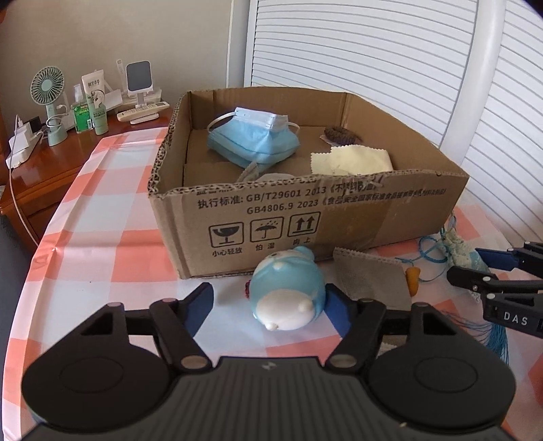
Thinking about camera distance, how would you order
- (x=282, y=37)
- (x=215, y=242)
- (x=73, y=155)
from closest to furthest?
(x=215, y=242), (x=73, y=155), (x=282, y=37)

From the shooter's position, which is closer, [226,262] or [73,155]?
[226,262]

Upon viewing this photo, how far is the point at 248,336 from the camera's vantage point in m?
0.147

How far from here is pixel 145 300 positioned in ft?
0.512

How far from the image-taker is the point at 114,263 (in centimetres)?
17.2

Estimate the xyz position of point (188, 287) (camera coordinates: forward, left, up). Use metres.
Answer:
(0.167, 0.056, -0.043)

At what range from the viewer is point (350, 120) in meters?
0.354

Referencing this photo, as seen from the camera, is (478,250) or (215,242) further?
(478,250)

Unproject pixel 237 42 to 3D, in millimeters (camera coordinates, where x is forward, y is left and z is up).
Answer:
(728, 114, 659)

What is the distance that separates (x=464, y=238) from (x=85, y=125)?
770 millimetres

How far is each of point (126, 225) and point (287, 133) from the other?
0.185 meters

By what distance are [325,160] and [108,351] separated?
0.830 feet

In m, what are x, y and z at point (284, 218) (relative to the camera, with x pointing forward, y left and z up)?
(0.148, -0.009, 0.005)

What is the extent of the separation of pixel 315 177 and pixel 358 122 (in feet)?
0.854

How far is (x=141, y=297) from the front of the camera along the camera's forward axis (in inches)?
6.16

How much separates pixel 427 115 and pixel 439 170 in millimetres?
280

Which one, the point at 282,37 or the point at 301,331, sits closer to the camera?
the point at 301,331

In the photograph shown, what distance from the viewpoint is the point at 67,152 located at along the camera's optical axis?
0.407m

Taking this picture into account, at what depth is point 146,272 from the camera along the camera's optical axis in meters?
0.171

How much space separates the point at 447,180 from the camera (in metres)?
0.161

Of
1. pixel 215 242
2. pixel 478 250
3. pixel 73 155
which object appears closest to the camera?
pixel 215 242

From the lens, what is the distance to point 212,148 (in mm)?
264

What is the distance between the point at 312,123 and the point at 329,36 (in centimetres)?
34.6
